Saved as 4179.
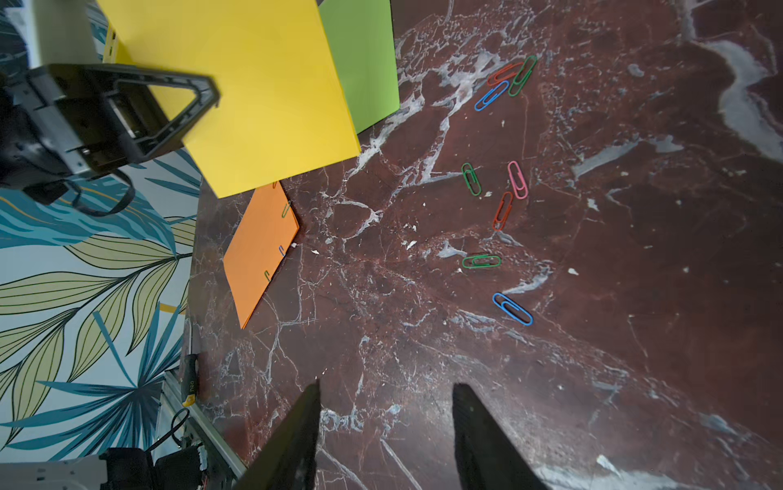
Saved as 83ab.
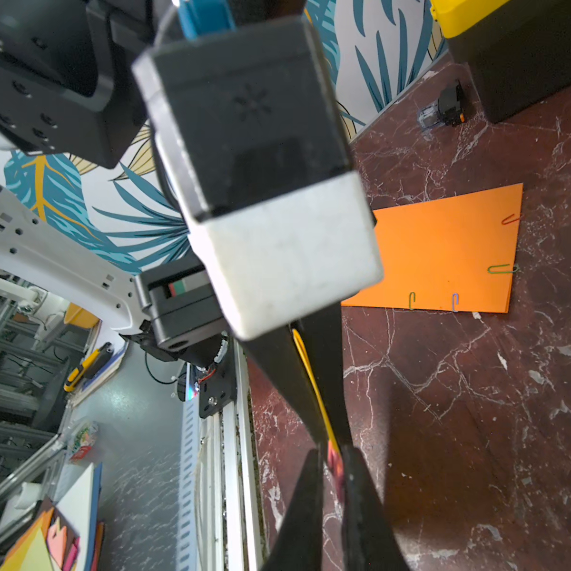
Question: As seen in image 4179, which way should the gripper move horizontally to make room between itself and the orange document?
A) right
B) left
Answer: A

